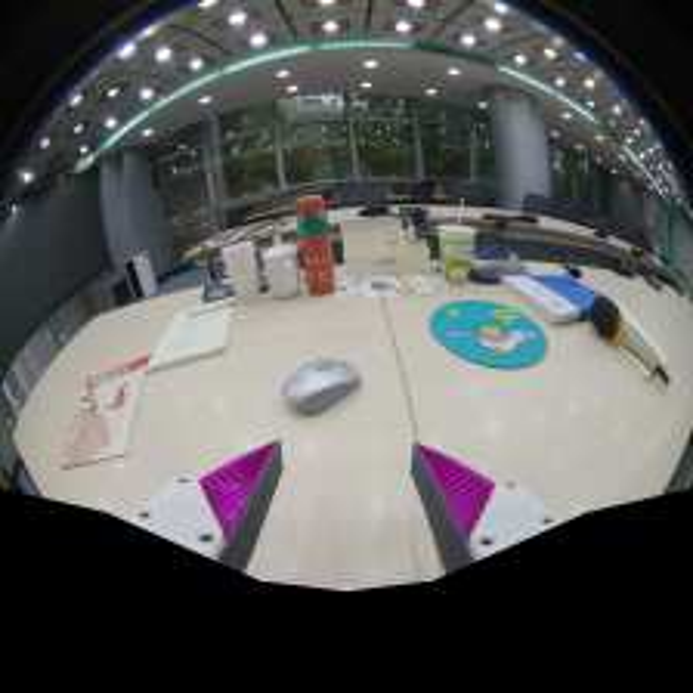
(1) Measure the width of the mouse at (317, 385) from the image.
Solution: 5.3 cm
(2) What length does the mouse at (317, 385) have?
Solution: 8.9 cm
